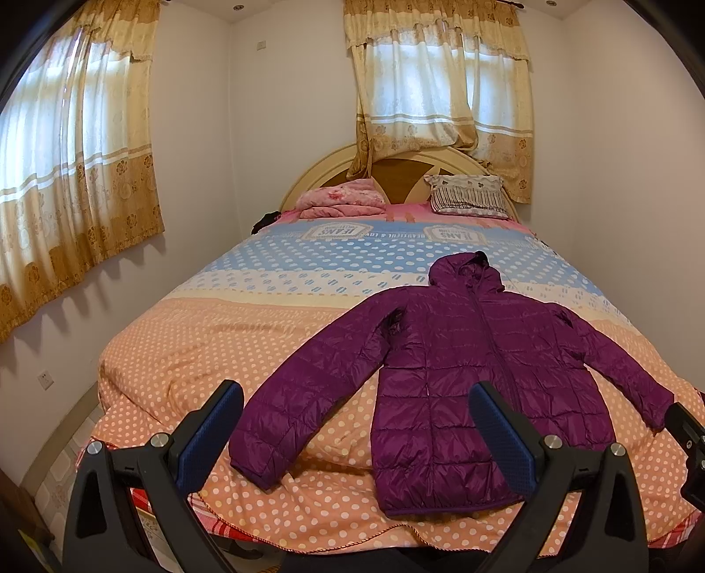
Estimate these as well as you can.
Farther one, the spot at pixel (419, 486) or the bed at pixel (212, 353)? The bed at pixel (212, 353) sits farther back.
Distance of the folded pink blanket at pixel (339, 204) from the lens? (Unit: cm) Its depth is about 163.5 centimeters.
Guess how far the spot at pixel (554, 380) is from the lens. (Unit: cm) The camera is 37.9 centimeters from the spot at pixel (554, 380).
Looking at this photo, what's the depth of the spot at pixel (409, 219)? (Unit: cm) Around 154.4 centimeters.
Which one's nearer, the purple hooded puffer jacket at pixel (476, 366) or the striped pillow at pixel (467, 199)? That would be the purple hooded puffer jacket.
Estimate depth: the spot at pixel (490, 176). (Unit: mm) Close to 1706 millimeters.
